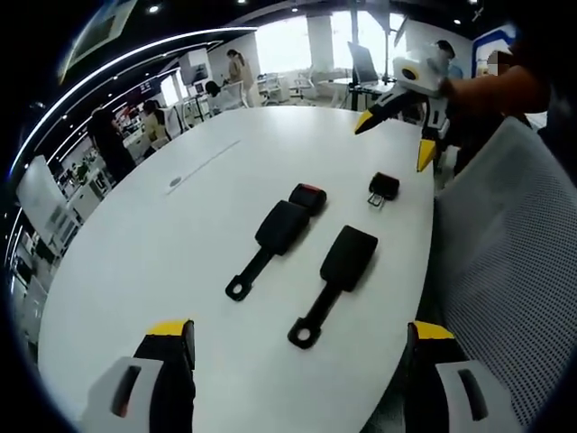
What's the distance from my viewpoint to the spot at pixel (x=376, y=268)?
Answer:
8.5 inches
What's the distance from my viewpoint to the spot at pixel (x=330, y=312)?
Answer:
7.5 inches
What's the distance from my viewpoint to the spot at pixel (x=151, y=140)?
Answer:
58.8 inches
